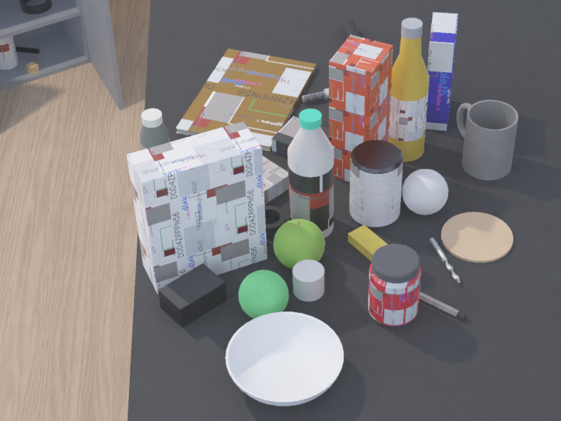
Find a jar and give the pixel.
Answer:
(394,285)

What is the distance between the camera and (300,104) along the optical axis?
1.875 metres

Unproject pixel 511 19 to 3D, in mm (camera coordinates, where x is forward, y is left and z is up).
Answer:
(2049, -416, 344)

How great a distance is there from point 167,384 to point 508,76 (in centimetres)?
83.7

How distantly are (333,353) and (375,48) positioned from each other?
1.483 ft

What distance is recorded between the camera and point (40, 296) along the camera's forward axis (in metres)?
2.708

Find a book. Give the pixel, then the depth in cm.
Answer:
(248,95), 188.0 cm

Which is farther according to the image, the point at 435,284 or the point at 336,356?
the point at 435,284

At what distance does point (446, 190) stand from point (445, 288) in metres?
0.158

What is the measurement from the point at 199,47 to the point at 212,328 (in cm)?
66.9

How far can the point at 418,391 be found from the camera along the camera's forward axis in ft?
4.674

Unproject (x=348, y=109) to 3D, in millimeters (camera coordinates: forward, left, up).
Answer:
(1636, -98, 145)

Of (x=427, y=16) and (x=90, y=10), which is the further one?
(x=90, y=10)

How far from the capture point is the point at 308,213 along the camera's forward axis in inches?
62.90

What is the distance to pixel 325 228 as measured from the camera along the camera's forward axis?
1625mm

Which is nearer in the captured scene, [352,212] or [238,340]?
[238,340]

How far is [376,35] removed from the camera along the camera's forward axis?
6.633 feet

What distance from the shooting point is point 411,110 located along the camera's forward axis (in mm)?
1693

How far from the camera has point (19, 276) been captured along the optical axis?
2.760m
